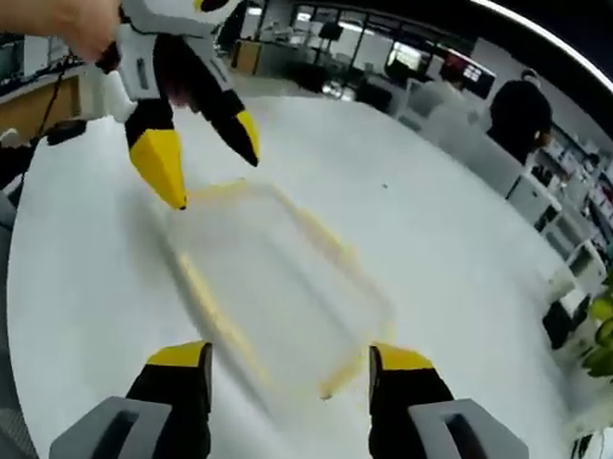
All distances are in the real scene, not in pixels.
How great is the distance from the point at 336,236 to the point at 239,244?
119mm

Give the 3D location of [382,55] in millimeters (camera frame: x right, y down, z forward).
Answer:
(1541, -3388, 4011)

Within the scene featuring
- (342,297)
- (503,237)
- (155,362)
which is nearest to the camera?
(155,362)

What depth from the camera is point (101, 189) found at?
0.262m

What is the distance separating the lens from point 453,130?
2.863 ft

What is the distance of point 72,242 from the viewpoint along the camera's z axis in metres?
0.194

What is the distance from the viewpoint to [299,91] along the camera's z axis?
401.6 centimetres

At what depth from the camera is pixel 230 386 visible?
0.526 feet

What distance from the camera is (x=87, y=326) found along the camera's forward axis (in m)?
0.147

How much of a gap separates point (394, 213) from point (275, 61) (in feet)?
16.614

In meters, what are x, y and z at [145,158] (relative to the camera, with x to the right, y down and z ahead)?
(-0.089, -0.041, 0.120)

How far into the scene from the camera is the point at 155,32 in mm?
112

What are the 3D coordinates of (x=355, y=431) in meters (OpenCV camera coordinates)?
(0.043, 0.159, 0.154)

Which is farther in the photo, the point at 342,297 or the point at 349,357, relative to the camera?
the point at 342,297

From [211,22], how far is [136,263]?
0.226 metres

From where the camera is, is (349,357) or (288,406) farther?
(349,357)

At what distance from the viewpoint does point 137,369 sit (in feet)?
0.467

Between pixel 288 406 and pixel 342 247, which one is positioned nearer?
pixel 288 406

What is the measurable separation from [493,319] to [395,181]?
12.61 inches

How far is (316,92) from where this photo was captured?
4.263 meters

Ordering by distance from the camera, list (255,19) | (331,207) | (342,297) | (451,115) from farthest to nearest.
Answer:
(255,19) → (451,115) → (331,207) → (342,297)

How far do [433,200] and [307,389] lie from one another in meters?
0.442

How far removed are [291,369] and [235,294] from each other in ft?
0.276
